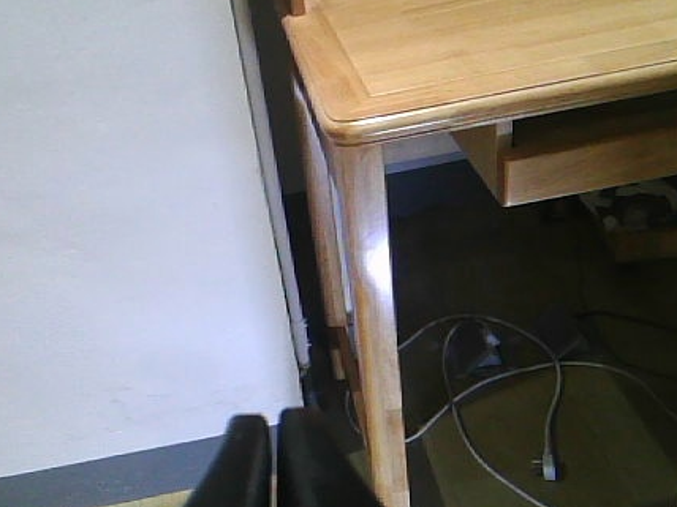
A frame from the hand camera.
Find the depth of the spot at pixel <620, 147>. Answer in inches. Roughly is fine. around 27 in
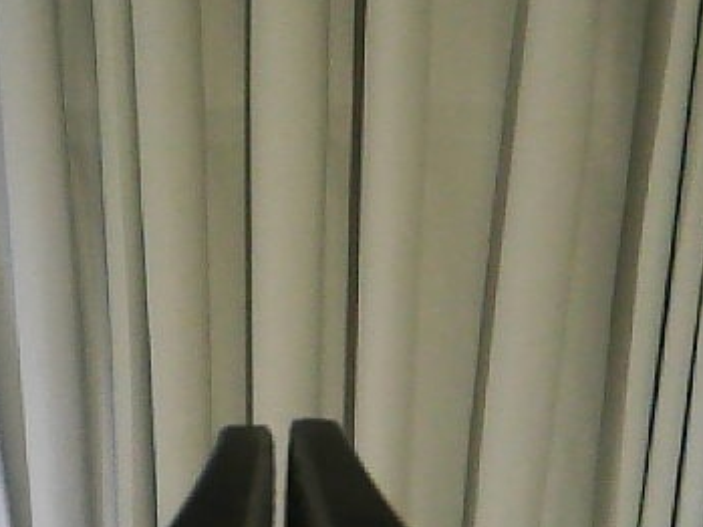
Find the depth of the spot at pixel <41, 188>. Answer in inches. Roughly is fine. around 39 in
